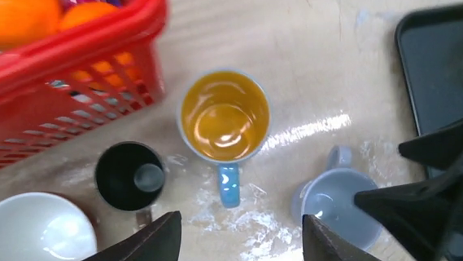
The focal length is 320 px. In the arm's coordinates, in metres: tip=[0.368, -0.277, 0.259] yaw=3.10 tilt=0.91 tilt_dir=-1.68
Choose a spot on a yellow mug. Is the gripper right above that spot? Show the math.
Yellow mug: pixel (223, 112)
Going straight down, the gripper lands at: (234, 205)
Gap right in the image ≈ -0.011 m
Gap up in the image ≈ 0.108 m
Image right, in the arm's axes = (cos(yaw), sin(yaw)) = (cos(3.10), sin(3.10)) = (-0.999, 0.042)
Image up, in the arm's axes = (-sin(yaw), cos(yaw)) = (-0.042, -0.999)
Move = gap right · image right + gap up · image up = -0.011 · (-0.999, 0.042) + 0.108 · (-0.042, -0.999) = (0.006, -0.108) m
New position = tip + move = (0.368, -0.277) + (0.006, -0.108) = (0.374, -0.385) m
Length of the move = √(0.006² + (-0.108)²) = 0.108 m
Lined up (within 0.02 m)? 0.108 ≥ 0.02, so no
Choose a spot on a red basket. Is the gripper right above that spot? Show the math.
Red basket: pixel (44, 108)
Going straight down, the gripper lands at: (234, 205)
Gap right in the image ≈ -0.142 m
Gap up in the image ≈ 0.075 m
Image right, in the arm's axes = (cos(yaw), sin(yaw)) = (cos(3.10), sin(3.10)) = (-0.999, 0.042)
Image up, in the arm's axes = (-sin(yaw), cos(yaw)) = (-0.042, -0.999)
Move = gap right · image right + gap up · image up = -0.142 · (-0.999, 0.042) + 0.075 · (-0.042, -0.999) = (0.139, -0.081) m
New position = tip + move = (0.368, -0.277) + (0.139, -0.081) = (0.507, -0.358) m
Length of the move = √(0.139² + (-0.081)²) = 0.161 m
Lined up (within 0.02 m)? 0.161 ≥ 0.02, so no
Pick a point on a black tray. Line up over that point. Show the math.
Black tray: pixel (451, 81)
Going straight down, the gripper lands at: (234, 205)
Gap right in the image ≈ 0.298 m
Gap up in the image ≈ 0.161 m
Image right, in the arm's axes = (cos(yaw), sin(yaw)) = (cos(3.10), sin(3.10)) = (-0.999, 0.042)
Image up, in the arm's axes = (-sin(yaw), cos(yaw)) = (-0.042, -0.999)
Move = gap right · image right + gap up · image up = 0.298 · (-0.999, 0.042) + 0.161 · (-0.042, -0.999) = (-0.304, -0.148) m
New position = tip + move = (0.368, -0.277) + (-0.304, -0.148) = (0.064, -0.425) m
Length of the move = √((-0.304)² + (-0.148)²) = 0.338 m
Lined up before moving (within 0.02 m)? 0.338 ≥ 0.02, so no
